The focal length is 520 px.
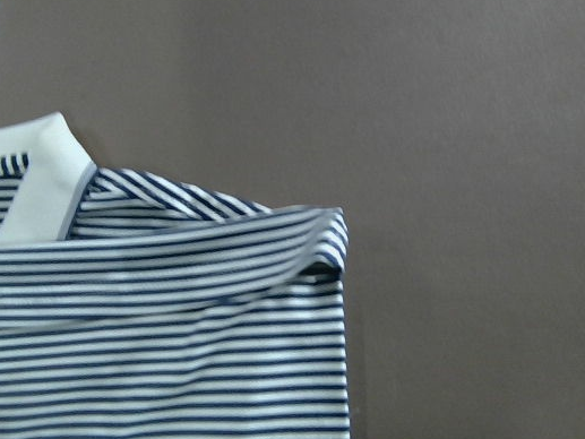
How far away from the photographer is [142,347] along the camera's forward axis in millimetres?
260

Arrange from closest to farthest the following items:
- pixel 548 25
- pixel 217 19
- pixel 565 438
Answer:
pixel 565 438
pixel 548 25
pixel 217 19

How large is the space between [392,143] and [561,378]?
5.14 inches

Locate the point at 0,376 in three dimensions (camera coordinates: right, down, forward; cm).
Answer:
(-15.7, 8.4, 27.2)

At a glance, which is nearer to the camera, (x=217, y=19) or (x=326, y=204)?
(x=326, y=204)

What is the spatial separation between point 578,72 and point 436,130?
0.07 meters

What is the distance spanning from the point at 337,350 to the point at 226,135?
12.5cm

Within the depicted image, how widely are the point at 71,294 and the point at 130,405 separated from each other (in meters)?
0.07

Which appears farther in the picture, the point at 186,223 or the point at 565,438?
the point at 186,223

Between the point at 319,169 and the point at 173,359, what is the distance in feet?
0.39

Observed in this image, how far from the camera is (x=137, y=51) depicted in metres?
0.30

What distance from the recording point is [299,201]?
0.27 m

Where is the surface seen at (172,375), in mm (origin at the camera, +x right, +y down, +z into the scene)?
(-59, 77, 255)

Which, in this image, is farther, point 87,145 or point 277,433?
point 87,145

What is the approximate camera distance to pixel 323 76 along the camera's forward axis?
0.901ft

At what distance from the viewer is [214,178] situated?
276 millimetres

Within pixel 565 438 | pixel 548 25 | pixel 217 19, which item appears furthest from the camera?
pixel 217 19

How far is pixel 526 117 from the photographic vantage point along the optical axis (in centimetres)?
25.3

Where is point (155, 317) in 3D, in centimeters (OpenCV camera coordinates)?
(-6.9, 5.0, 26.1)

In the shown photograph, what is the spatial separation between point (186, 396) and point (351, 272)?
3.98 inches

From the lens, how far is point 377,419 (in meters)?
0.24

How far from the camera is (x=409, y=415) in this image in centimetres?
23.8

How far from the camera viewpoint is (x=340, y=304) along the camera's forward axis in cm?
24.6
